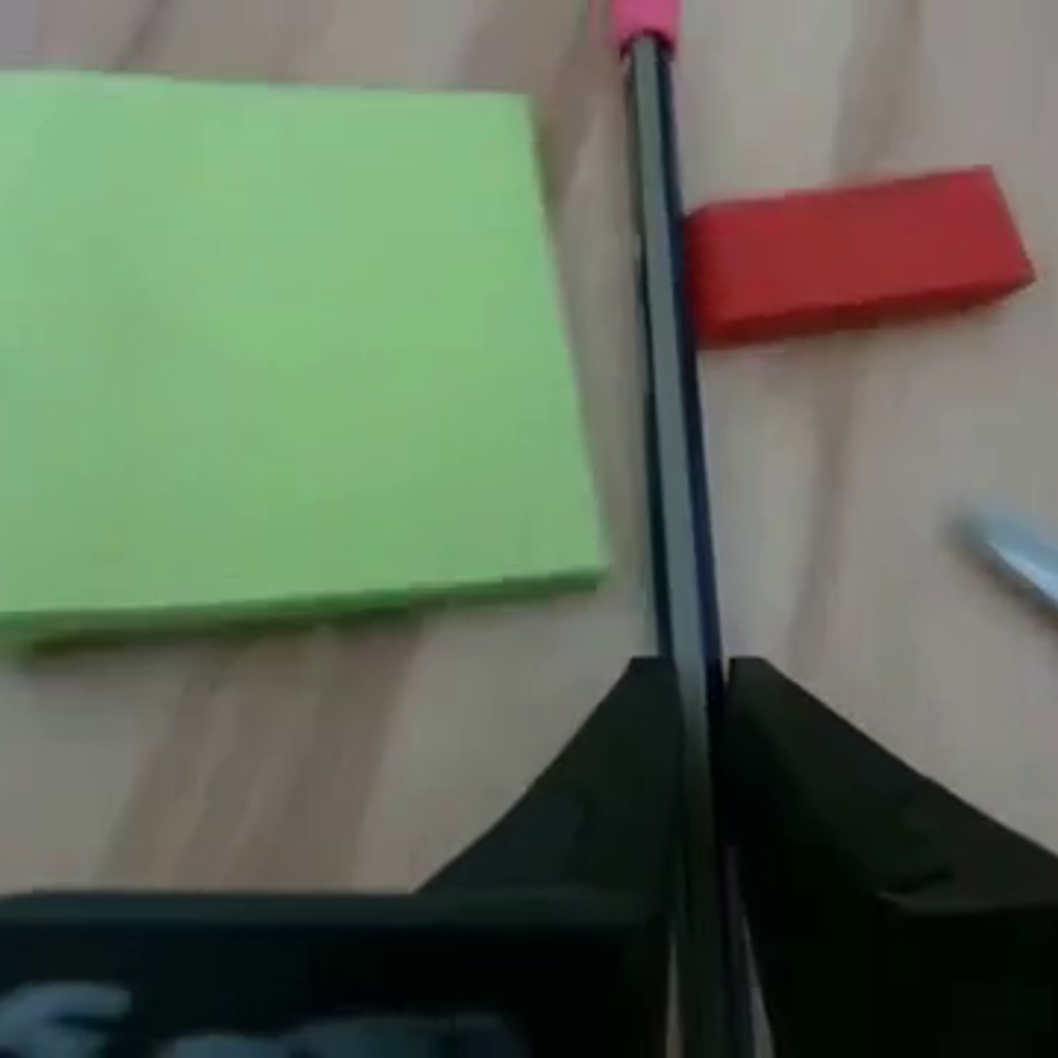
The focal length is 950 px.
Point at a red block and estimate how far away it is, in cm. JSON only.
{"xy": [815, 263], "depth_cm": 13.1}
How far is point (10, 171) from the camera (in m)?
0.116
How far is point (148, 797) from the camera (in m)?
0.107
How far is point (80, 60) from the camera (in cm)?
14.7
